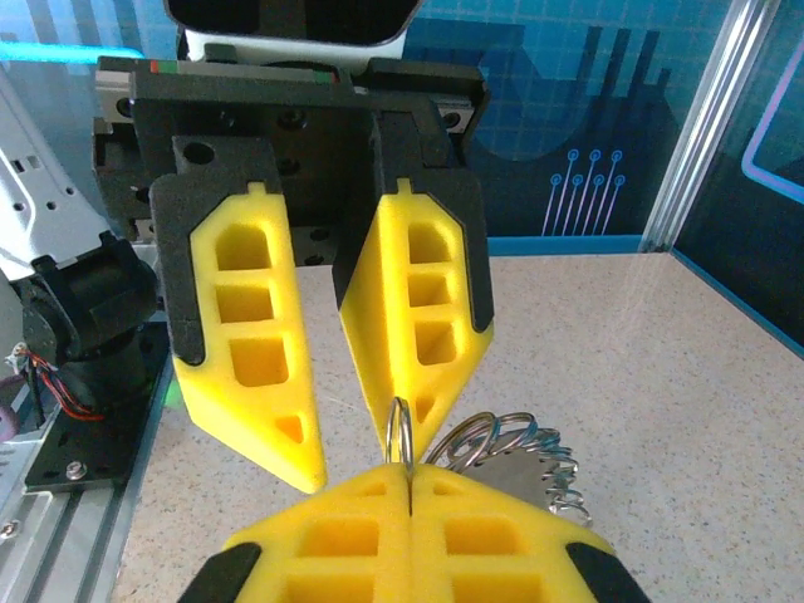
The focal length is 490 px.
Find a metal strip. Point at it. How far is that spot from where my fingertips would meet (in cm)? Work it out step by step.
Where the fingertips would meet: at (411, 489), depth: about 9.3 cm
Metal strip: at (746, 24), depth: about 65.5 cm
Ahead = object depth - fingertip depth = 65.5 - 9.3 = 56.2 cm
Right of the fingertips: about 46.0 cm
Down from the fingertips: about -41.4 cm
Total distance = sqrt(ahead^2 + right^2 + down^2) = sqrt(56.2^2 + 46.0^2 + (-41.4)^2) = 83.6 cm
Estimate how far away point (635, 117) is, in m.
0.731
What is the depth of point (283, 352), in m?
0.102
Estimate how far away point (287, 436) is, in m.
0.099
